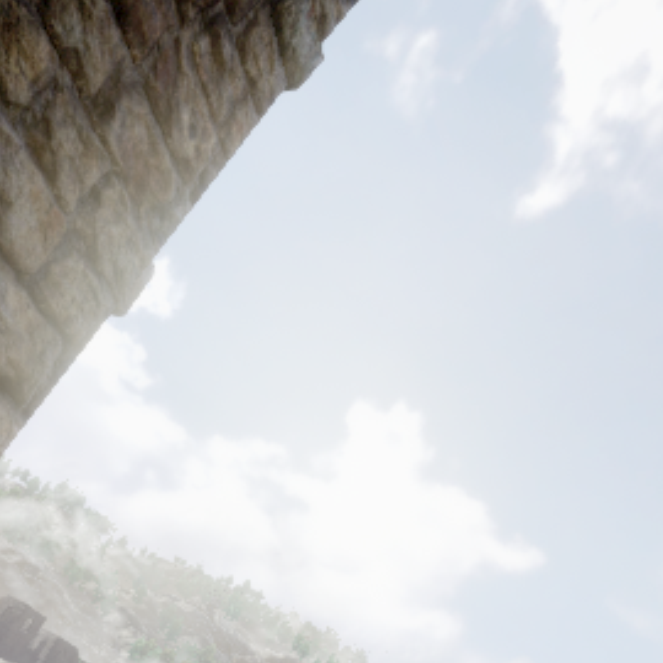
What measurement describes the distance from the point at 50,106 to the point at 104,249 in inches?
24.0

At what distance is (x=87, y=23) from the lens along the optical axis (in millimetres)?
3206

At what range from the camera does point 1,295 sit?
9.94ft

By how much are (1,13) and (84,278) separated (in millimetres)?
997

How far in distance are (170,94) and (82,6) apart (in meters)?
0.58

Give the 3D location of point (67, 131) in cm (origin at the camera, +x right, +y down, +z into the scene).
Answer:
(-102, -73, 320)

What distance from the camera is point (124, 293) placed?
11.9 ft

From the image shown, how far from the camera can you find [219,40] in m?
3.93

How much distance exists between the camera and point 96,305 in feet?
11.5

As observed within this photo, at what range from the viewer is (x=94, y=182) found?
11.0 feet

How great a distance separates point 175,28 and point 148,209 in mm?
756

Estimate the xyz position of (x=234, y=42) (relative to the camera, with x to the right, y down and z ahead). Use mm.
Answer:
(-469, -1310, 4026)

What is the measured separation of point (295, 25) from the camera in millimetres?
4377

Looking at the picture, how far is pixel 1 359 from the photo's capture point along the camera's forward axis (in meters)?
3.07

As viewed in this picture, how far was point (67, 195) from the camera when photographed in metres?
3.25

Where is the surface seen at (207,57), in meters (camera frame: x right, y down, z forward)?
(-0.58, -1.20, 3.87)
